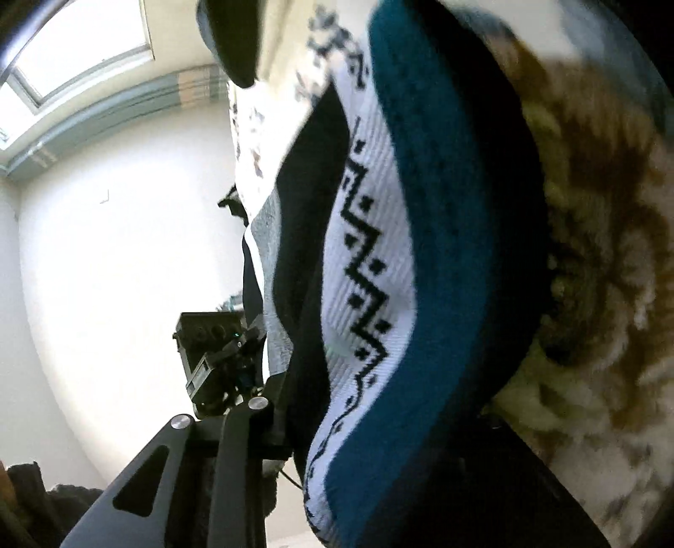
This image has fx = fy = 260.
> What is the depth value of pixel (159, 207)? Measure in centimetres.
142.7 cm
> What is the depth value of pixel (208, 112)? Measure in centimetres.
148.2 cm
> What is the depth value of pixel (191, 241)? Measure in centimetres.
152.0 cm
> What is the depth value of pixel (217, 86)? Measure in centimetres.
130.3 cm
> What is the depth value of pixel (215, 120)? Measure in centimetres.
151.1 cm
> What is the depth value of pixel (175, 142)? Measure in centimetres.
143.2 cm
